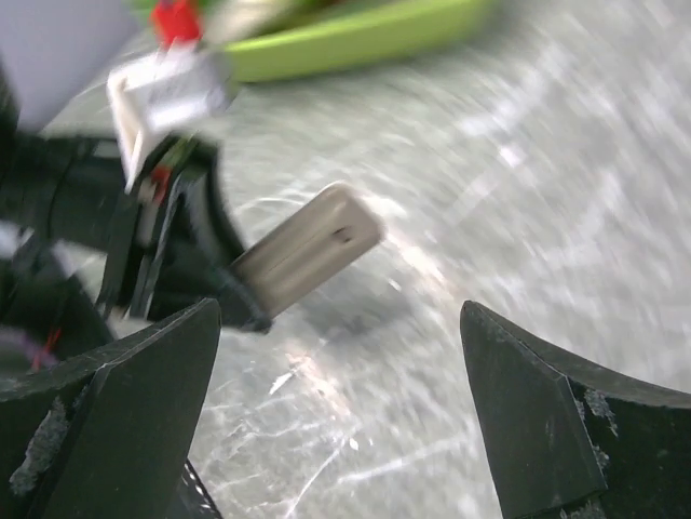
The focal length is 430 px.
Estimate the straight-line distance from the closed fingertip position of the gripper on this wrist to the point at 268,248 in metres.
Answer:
0.131

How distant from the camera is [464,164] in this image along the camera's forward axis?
15.96 inches

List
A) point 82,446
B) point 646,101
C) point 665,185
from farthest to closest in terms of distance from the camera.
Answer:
1. point 646,101
2. point 665,185
3. point 82,446

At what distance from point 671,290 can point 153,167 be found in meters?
0.377

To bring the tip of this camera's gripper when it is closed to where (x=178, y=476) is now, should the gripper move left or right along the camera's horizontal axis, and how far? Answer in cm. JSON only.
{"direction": "left", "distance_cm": 4.3}

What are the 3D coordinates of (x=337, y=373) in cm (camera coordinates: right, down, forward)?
(-1.5, 10.5, 38.3)

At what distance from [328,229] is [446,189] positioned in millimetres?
186

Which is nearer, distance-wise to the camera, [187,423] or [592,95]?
[187,423]

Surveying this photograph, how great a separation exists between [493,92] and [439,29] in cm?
8.1

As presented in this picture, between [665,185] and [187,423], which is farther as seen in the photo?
[665,185]

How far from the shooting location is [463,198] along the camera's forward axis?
39.6cm

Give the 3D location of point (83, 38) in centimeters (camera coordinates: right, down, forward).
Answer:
(-37.3, -30.2, 58.1)

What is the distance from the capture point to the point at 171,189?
0.218 metres

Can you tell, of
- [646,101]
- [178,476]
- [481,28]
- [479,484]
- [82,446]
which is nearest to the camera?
[82,446]

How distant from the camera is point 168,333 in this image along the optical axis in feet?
0.364

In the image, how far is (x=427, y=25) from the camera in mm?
399

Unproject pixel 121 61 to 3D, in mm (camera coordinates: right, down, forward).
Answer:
(-322, -272, 584)

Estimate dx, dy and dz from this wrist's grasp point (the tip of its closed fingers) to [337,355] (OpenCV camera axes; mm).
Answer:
(-9, 71, 238)

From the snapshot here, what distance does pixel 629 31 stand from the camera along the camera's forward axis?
0.398 metres

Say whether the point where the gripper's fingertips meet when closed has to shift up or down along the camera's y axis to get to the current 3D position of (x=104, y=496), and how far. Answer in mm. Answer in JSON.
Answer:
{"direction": "down", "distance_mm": 29}

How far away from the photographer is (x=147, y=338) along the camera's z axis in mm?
104

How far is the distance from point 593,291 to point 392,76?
0.957ft

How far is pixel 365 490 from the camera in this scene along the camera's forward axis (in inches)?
13.77

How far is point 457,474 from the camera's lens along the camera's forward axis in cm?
33.5

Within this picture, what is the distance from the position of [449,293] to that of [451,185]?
0.104 metres

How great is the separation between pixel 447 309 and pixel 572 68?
262 millimetres

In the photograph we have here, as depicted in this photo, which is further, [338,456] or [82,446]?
[338,456]
